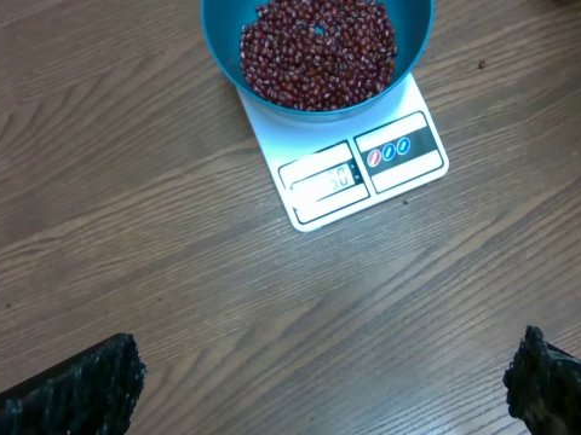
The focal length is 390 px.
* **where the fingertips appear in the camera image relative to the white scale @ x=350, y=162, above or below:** below
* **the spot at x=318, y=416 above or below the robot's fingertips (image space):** below
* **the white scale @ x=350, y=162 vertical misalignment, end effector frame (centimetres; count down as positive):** 4
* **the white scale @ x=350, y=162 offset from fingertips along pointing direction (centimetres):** 27
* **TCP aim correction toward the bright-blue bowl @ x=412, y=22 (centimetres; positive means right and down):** [6, -8]
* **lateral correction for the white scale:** right
